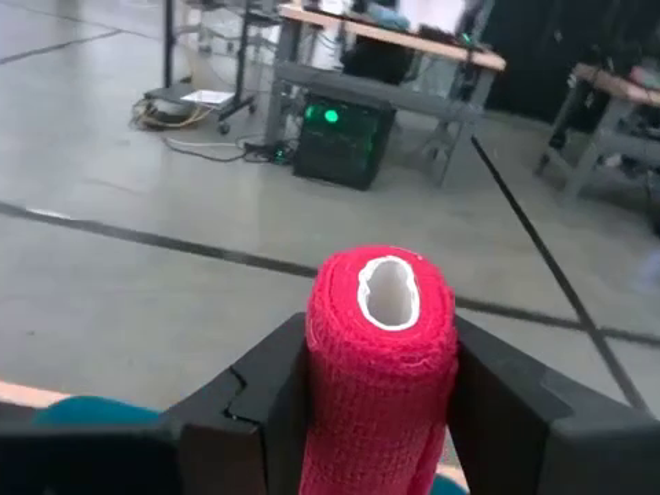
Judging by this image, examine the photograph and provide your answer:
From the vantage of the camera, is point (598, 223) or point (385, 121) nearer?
point (385, 121)

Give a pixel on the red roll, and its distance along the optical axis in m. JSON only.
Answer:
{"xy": [381, 360], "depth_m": 0.078}

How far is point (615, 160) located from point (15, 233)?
3456 mm

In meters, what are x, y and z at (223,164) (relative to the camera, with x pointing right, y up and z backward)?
(-0.597, 0.466, -2.512)

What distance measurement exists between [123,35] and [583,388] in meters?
5.227

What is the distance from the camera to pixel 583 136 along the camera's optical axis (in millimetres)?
3037

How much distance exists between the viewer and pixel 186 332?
143.6 centimetres

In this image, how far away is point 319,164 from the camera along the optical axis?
8.444 ft

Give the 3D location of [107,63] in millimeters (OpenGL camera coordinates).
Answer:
(-1773, 1466, -3569)

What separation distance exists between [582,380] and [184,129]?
2497 millimetres

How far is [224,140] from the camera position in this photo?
277.3cm

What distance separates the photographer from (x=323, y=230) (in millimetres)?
2143

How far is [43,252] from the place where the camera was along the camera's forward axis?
1613 millimetres

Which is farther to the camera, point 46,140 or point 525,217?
point 525,217

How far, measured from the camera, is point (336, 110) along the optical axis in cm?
241.6

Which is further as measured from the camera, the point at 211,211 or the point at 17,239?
the point at 211,211

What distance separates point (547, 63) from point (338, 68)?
2261mm

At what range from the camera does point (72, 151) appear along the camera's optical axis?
226.9 cm
